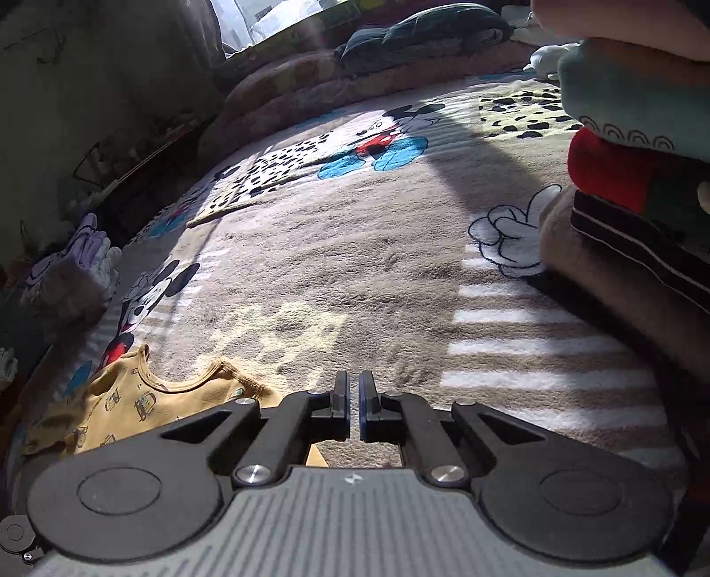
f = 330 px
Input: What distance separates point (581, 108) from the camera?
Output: 9.4 cm.
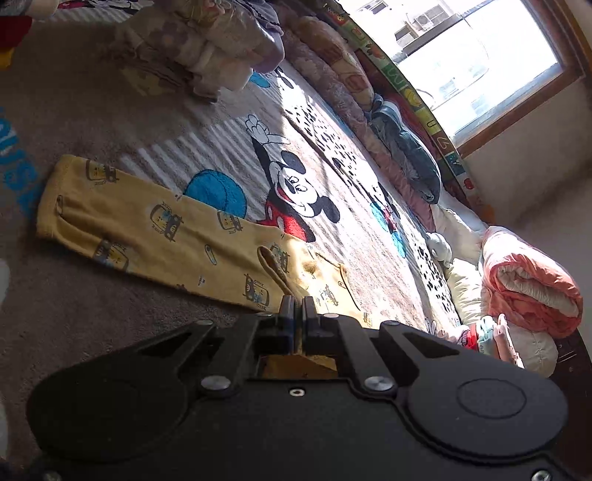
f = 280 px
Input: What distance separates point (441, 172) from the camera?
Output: 160.9 cm.
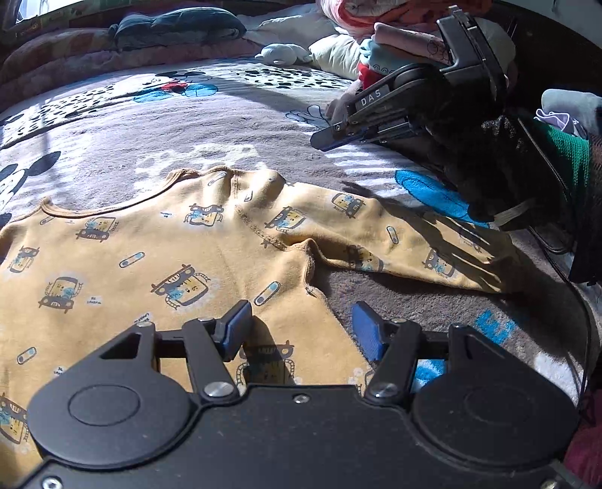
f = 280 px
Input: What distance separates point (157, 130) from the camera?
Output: 33.1 cm.
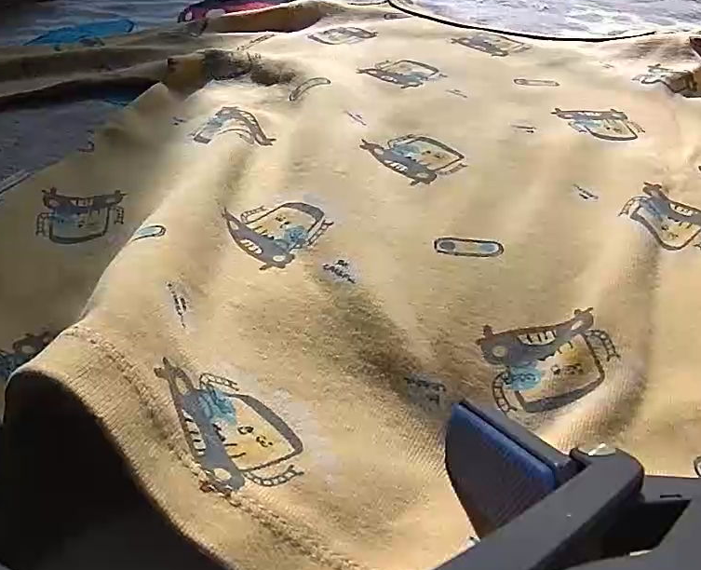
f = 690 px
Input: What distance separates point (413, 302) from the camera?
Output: 17.7 cm.
